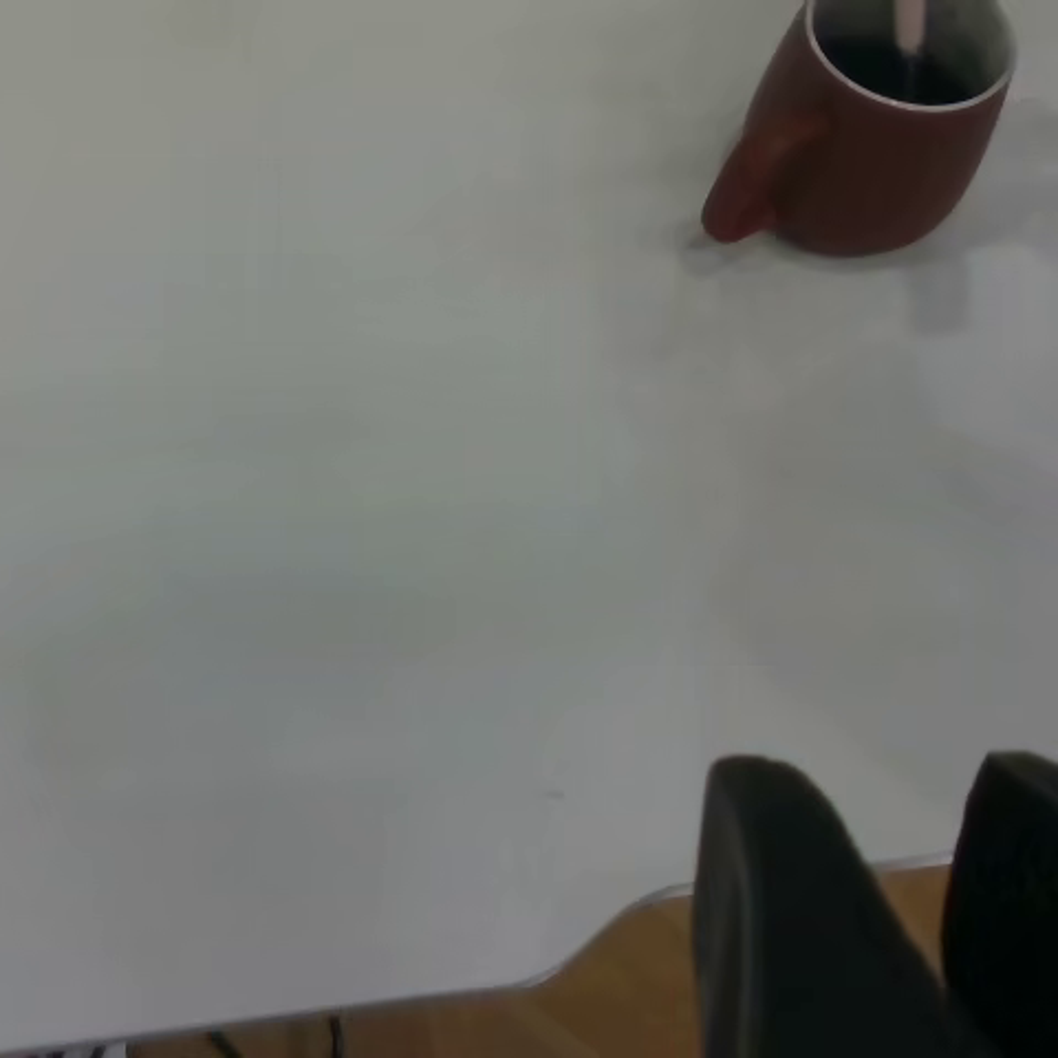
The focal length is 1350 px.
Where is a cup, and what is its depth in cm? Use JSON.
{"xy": [845, 166], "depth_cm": 51.5}
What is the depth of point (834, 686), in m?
0.483
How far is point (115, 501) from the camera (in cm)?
51.9
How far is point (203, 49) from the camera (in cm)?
62.3
